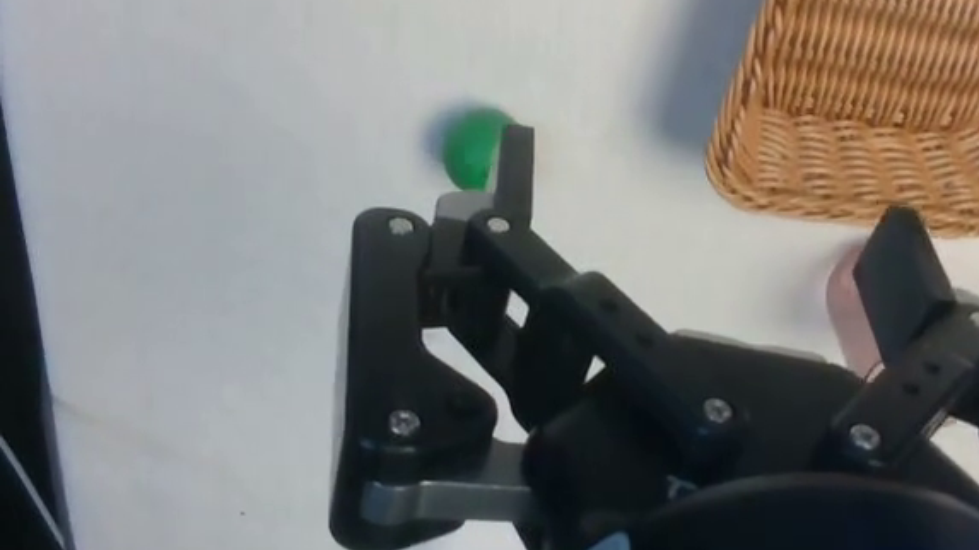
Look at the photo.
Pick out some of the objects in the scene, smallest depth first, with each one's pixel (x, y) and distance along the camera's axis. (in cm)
1. green ball: [470, 147]; 51.1 cm
2. pink object: [850, 323]; 57.8 cm

